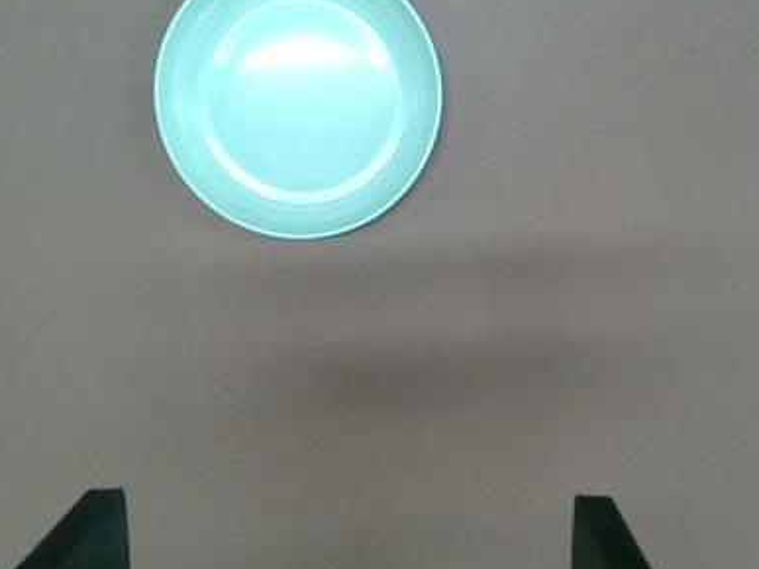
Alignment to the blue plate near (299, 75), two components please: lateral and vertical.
63 mm to the left, then 129 mm up
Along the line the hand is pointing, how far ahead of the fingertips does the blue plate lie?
Approximately 400 mm
